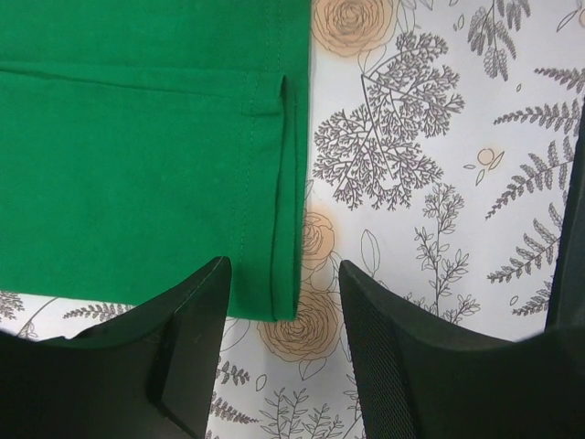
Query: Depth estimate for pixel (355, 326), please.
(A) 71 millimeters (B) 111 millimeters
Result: B
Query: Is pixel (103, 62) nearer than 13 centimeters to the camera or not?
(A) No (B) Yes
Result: A
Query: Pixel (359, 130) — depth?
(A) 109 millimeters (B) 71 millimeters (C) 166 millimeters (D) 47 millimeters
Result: C
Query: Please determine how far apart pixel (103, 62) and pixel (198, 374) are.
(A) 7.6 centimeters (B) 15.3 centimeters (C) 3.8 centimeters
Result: B
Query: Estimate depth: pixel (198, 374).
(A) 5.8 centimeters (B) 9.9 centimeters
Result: B
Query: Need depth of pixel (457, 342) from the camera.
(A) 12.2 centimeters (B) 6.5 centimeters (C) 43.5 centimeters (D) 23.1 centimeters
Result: B
